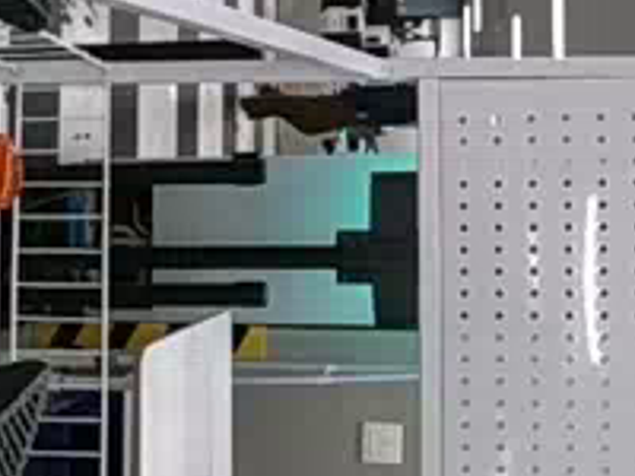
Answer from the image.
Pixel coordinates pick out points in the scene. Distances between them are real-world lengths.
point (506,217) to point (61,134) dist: 1.62 m
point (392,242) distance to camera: 1.41 m
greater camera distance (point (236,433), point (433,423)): Point (236,433)
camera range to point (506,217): 0.50 m
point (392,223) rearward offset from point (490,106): 0.95 m
